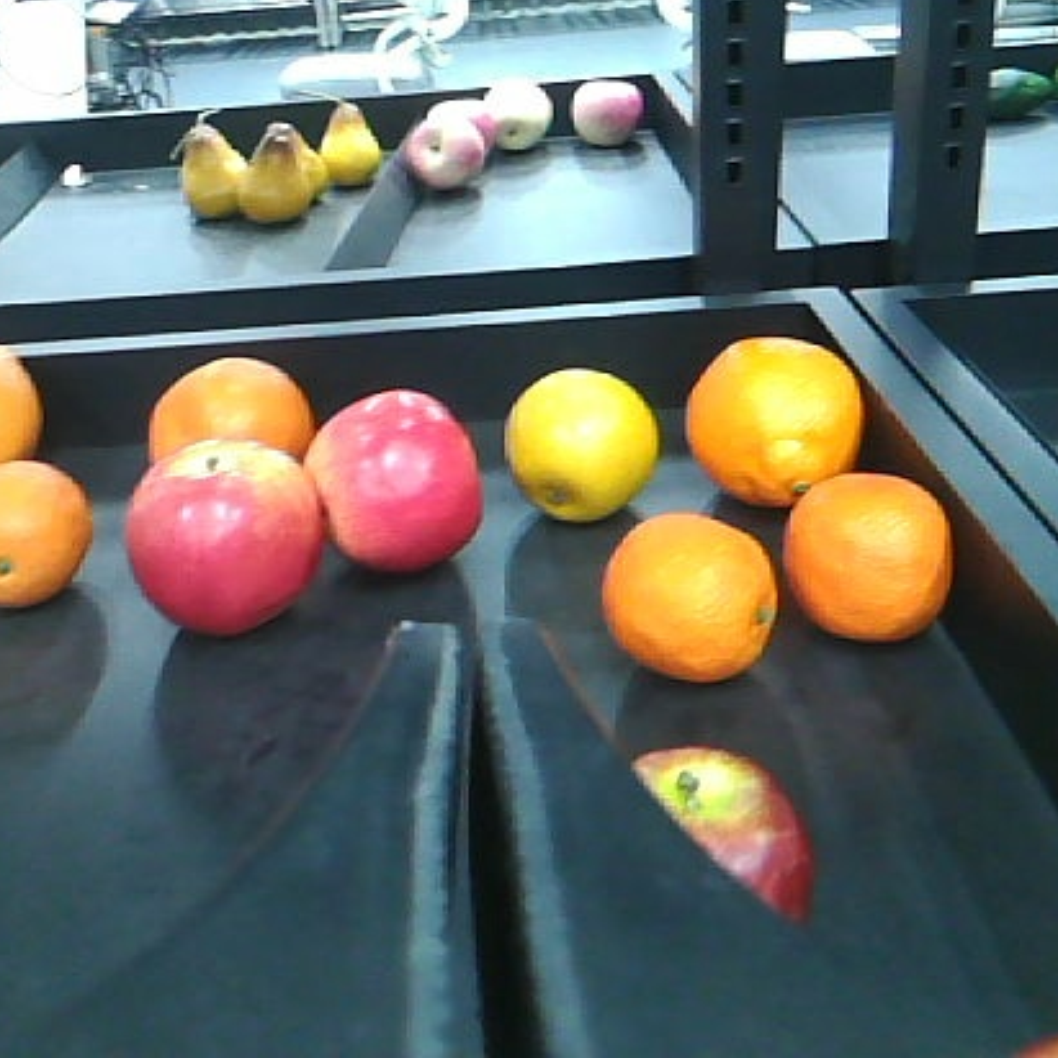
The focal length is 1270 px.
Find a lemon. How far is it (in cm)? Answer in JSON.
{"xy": [580, 433], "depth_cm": 67.4}
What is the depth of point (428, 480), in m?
0.631
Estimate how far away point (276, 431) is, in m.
0.723
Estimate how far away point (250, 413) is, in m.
0.718
